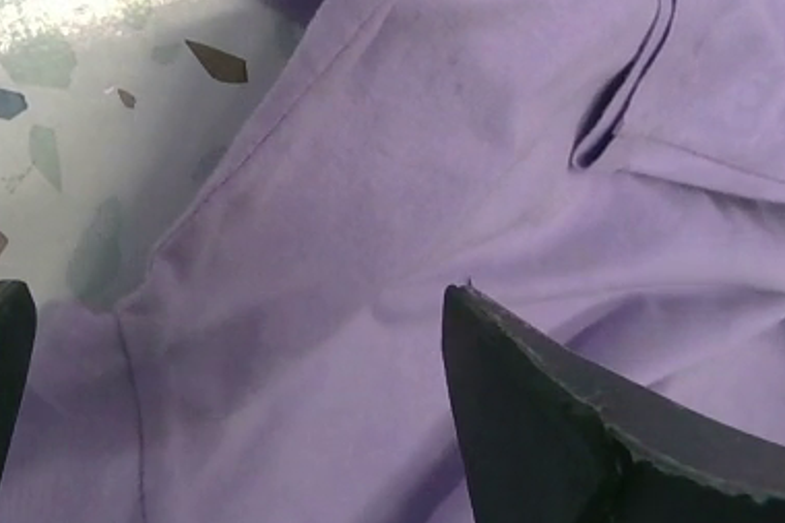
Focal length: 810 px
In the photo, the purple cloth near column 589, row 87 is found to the right of the gripper.
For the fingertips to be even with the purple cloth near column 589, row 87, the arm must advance 0.08 m.
